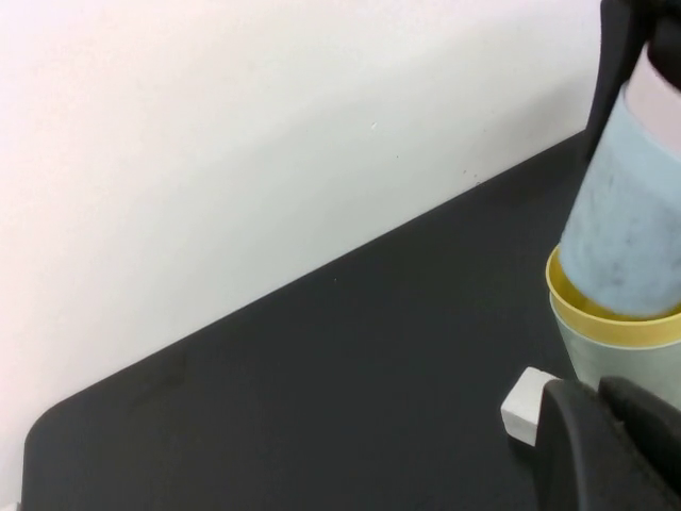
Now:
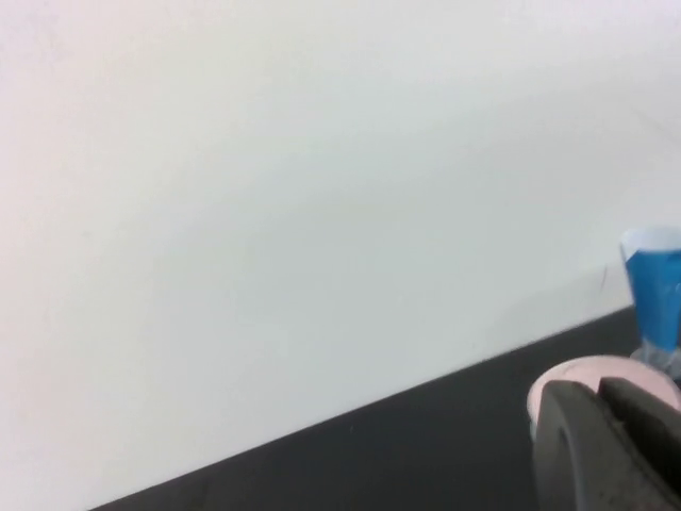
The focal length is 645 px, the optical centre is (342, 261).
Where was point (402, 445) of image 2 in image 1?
[394, 291]
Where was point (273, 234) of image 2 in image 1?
[211, 65]
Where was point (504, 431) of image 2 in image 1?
[505, 262]
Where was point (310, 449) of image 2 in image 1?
[294, 306]
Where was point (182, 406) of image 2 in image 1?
[144, 278]
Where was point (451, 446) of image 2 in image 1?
[448, 285]
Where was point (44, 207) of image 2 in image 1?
out of view
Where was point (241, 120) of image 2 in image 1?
out of view
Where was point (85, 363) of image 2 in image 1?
[18, 246]
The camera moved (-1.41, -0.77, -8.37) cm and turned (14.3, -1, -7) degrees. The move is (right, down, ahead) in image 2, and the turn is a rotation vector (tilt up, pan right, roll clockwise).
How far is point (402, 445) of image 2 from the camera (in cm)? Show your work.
Match in image 1: (394, 291)
Lens distortion: small
Corrected for the turn = (394, 291) rotated by (-14.3, 1, 7) degrees = (394, 465)
Disparity in y = 465 - 445 = 20 px
Pixels from centre = 465 - 261 = 204 px
Depth = (focal length * move down - pixels from centre * move ahead) / disparity = (645 * (-0.77) - 204 * (-8.37)) / 20 = (-496.65 - (-1707.48)) / 20 = 1210.83 / 20 = 60.5 cm
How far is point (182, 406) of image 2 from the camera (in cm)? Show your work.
Match in image 1: (144, 278)
Lens distortion: small
Corrected for the turn = (144, 278) rotated by (-14.3, 1, 7) degrees = (139, 418)
Disparity in x = 139 - 182 = -43 px
Pixels from centre = 139 - 342 = -203 px
Depth = (focal length * move right - pixels from centre * move ahead) / disparity = (645 * (-1.41) - (-203) * (-8.37)) / (-43) = (-909.45 - 1699.11) / (-43) = -2608.56 / (-43) = 60.7 cm
